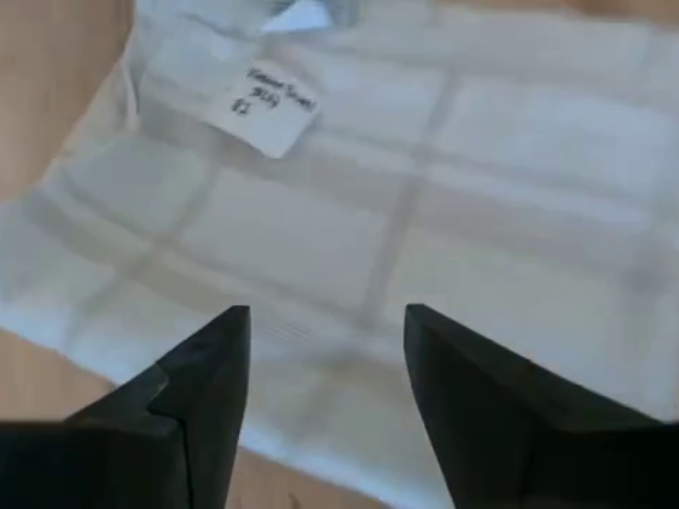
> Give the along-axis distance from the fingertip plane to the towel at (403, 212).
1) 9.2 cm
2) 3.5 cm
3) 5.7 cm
1)
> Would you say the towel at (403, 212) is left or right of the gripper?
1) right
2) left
1)
